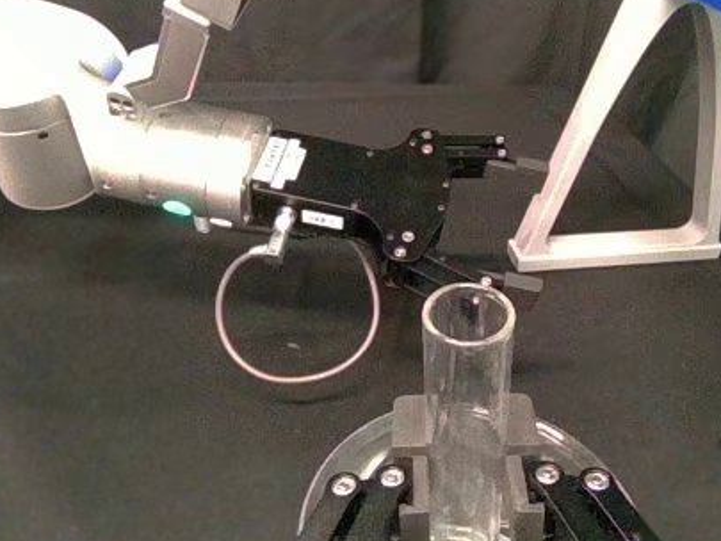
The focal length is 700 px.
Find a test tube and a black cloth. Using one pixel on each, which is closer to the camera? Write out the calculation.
Test tube: at (469, 319), depth: about 13.9 cm
Black cloth: at (61, 449), depth: about 34.0 cm
Comparison: 13.9 < 34.0
Closer: test tube
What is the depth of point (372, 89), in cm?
77.3
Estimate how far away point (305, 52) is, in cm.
77.3
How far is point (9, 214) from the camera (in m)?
0.508
